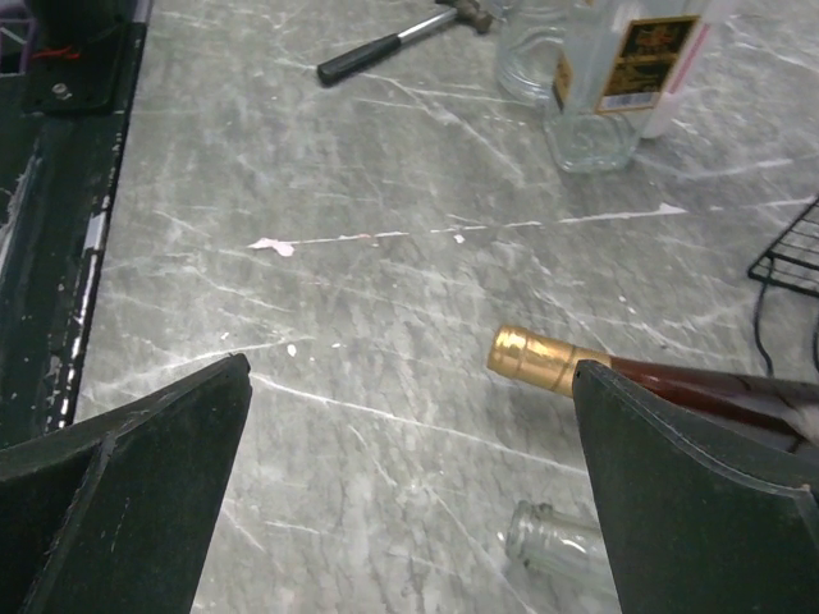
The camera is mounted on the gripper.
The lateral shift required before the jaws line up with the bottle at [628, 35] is 12.2 cm to the right.
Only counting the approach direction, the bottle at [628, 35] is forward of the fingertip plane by 25.0 cm.
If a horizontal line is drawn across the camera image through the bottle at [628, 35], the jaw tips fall below it.
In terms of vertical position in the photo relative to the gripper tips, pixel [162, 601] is further down.
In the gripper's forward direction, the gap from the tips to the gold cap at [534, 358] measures 8.9 cm.
